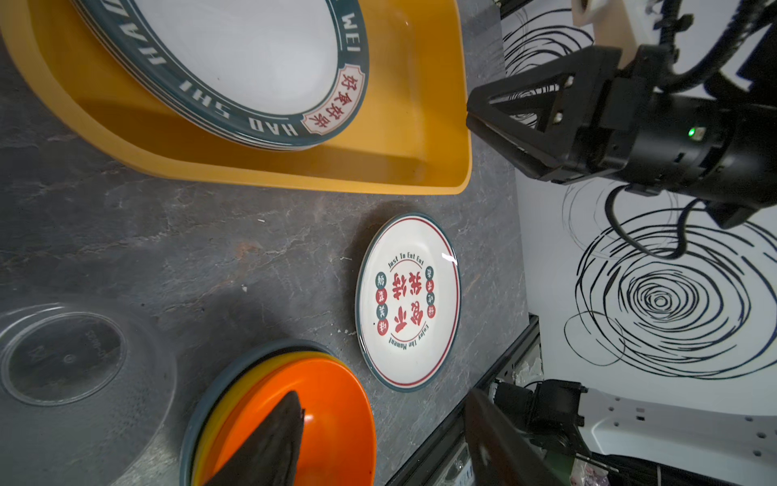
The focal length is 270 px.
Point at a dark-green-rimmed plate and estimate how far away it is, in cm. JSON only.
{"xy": [260, 69], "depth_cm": 20.1}
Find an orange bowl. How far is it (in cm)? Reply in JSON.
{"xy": [338, 451], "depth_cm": 20.8}
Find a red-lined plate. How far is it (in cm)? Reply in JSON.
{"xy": [408, 287], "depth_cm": 35.1}
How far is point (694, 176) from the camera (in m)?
0.177
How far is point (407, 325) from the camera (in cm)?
34.6
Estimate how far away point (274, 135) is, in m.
0.192
